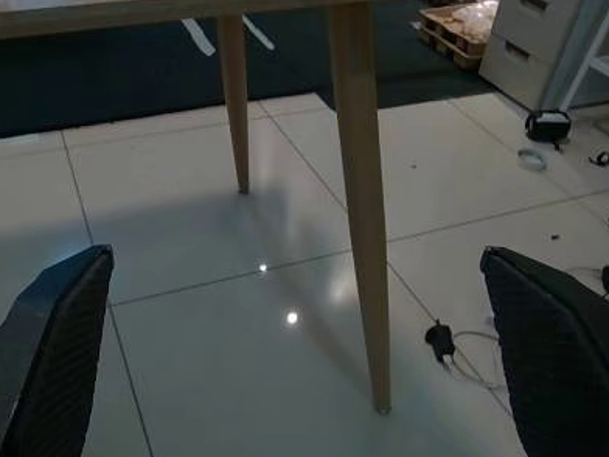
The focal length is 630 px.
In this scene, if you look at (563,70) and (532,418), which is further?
(563,70)

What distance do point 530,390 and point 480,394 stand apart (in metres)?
1.08

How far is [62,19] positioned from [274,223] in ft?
3.25

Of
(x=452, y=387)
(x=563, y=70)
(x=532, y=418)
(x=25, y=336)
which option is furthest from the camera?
(x=563, y=70)

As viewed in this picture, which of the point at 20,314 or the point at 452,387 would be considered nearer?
the point at 20,314

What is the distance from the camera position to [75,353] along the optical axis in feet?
0.28

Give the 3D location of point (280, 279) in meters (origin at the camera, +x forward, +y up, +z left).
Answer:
(1.265, -0.098, 0.049)

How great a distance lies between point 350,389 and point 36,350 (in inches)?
41.11

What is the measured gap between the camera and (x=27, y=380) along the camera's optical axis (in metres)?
0.07

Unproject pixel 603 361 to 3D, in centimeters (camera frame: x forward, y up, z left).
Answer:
(8.4, -1.6, -3.7)

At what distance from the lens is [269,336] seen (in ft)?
3.76

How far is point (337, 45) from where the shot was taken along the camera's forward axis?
69.1cm

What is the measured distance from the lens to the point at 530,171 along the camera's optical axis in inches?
66.82

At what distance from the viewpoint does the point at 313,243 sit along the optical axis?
4.463 ft

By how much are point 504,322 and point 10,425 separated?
0.254ft

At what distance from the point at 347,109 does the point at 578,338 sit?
25.95 inches

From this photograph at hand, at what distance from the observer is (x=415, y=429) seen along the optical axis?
104.4 centimetres

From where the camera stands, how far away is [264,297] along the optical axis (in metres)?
1.22

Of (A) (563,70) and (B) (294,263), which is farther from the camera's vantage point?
(A) (563,70)

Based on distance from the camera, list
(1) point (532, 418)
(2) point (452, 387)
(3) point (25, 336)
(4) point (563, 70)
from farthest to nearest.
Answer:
(4) point (563, 70) > (2) point (452, 387) > (1) point (532, 418) > (3) point (25, 336)

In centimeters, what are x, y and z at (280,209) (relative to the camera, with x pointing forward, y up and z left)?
(143.4, 4.6, 5.6)

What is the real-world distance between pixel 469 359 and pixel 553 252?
0.41 metres

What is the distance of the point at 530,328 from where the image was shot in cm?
9.9
